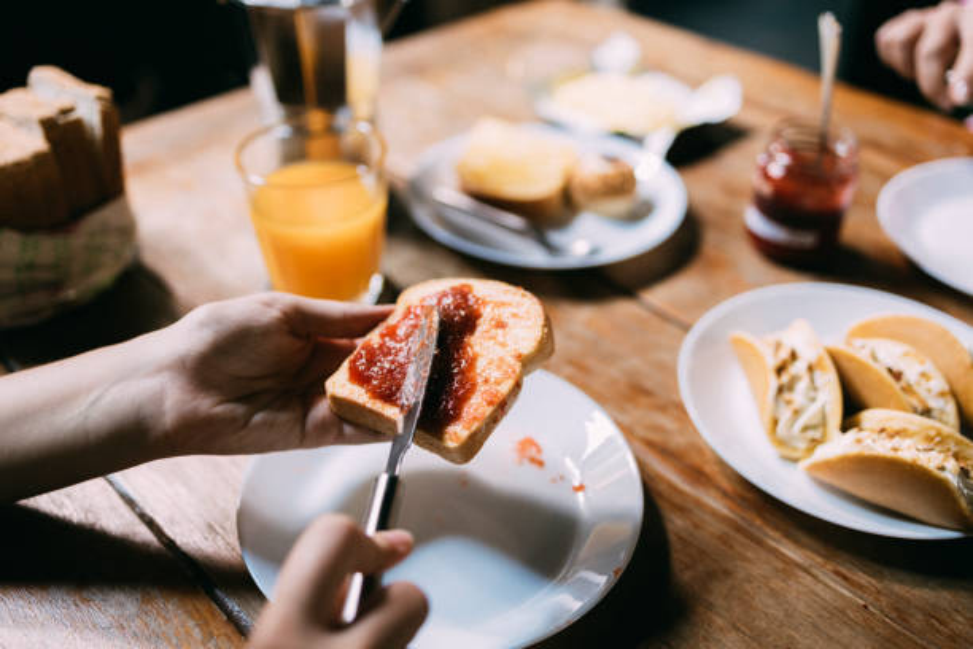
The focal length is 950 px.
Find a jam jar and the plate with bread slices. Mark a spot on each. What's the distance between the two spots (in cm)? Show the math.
Jam jar: pixel (802, 193), depth: about 61.1 cm
Plate with bread slices: pixel (544, 198), depth: about 66.5 cm
Gap across the image: about 16.3 cm
Depth gap = 66.5 - 61.1 = 5.4 cm
Distance = sqrt(gap across the image^2 + depth gap^2) = sqrt(16.3^2 + 5.4^2) = 17.2 cm
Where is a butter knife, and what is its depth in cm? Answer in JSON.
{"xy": [396, 450], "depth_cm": 43.3}
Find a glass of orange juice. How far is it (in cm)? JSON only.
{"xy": [318, 205], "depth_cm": 58.1}
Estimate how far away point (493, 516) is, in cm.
47.8
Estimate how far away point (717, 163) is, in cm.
74.9
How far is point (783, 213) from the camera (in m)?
0.617
